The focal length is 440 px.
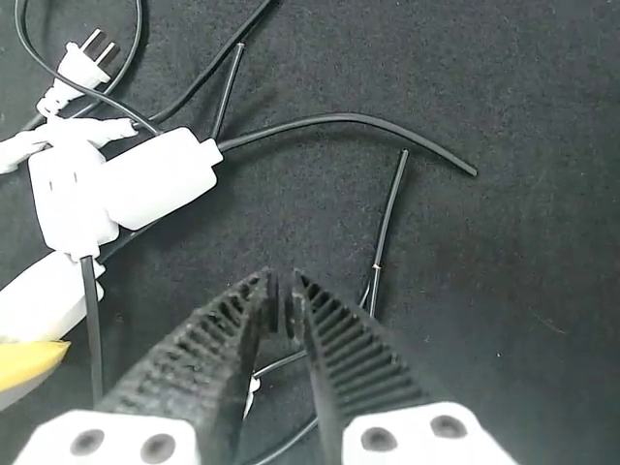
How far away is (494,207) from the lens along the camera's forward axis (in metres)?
0.20

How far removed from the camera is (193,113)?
224 mm

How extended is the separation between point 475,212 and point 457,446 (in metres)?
0.14

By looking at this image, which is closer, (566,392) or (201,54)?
(566,392)

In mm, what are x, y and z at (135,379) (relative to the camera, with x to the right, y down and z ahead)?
(-34, 31, 88)

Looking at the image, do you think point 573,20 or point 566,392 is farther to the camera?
point 573,20

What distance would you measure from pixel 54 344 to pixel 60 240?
0.04 metres

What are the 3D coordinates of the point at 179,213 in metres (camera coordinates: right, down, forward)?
(-0.061, -0.006, 0.216)

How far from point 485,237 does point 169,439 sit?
6.55 inches

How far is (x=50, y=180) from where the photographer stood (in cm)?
20.0

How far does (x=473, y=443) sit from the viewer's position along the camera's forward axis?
74mm

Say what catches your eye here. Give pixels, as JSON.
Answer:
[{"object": "black cable", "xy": [387, 125]}]

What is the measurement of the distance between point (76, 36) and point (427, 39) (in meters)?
0.18

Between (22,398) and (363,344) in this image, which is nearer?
(363,344)

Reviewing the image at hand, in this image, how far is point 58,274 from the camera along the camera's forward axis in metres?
0.20

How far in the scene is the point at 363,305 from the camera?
0.655 feet

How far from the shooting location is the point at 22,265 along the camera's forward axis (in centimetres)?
21.9

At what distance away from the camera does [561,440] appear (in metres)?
0.18
